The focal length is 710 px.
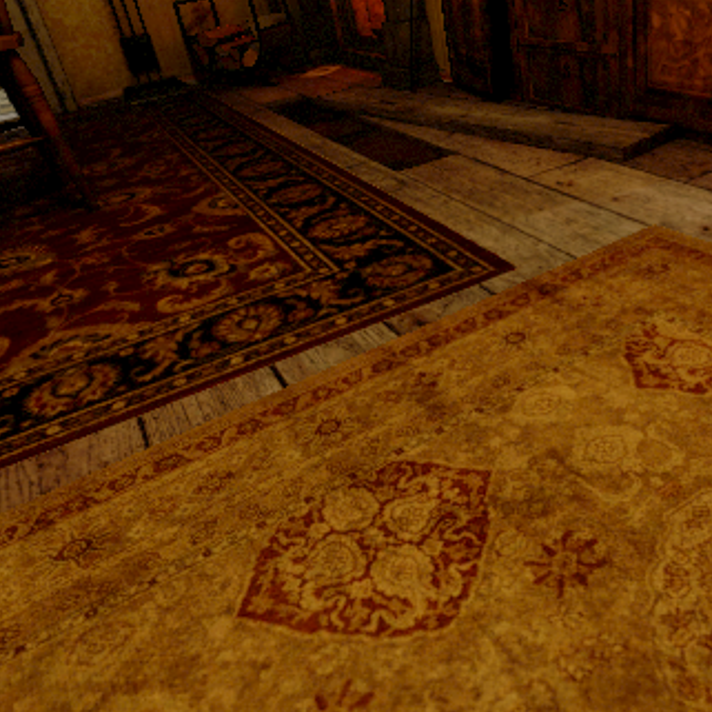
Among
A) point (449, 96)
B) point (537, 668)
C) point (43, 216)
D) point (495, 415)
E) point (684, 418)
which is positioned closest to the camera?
point (537, 668)

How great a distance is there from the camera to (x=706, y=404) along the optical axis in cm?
100

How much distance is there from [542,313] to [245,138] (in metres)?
2.10

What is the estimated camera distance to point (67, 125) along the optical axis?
13.4 feet

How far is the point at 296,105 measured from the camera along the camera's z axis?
3.67m

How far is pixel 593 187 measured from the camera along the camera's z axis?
1.88 meters

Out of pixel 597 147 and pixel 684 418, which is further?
pixel 597 147

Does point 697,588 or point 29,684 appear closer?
point 697,588

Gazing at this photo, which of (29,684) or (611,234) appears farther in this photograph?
(611,234)

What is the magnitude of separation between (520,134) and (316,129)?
1.11m

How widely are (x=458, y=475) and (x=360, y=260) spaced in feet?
2.78

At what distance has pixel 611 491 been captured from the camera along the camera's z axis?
906 millimetres

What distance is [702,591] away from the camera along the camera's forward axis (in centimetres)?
75

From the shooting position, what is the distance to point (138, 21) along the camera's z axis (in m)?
4.47

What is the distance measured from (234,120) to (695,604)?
317 cm

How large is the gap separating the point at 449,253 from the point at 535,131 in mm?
879

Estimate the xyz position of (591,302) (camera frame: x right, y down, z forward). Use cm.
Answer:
(46, -10, 132)

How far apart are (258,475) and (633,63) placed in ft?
6.08

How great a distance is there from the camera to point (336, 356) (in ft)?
4.57

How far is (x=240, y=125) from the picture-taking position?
333cm

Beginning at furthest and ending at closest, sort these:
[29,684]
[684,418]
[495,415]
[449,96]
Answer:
[449,96] > [495,415] > [684,418] > [29,684]

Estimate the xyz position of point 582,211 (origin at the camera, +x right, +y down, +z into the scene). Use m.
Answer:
(0.59, -0.37, 1.75)

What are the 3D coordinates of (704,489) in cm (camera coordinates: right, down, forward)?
(45, 17, 87)
